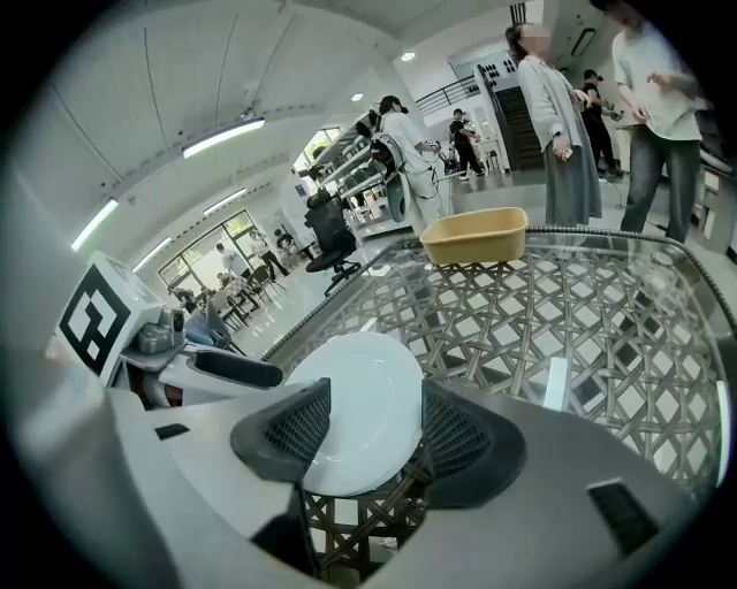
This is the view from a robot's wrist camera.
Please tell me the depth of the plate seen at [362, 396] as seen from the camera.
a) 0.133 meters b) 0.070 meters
a
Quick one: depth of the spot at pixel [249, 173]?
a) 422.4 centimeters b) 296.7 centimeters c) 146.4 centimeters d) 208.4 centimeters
b
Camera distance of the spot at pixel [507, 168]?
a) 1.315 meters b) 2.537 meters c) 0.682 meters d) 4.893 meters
b
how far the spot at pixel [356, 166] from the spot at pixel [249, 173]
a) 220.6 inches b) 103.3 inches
b
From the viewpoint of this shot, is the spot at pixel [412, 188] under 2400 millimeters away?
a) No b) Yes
b
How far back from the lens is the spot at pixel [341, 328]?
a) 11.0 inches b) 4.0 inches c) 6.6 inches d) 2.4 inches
a
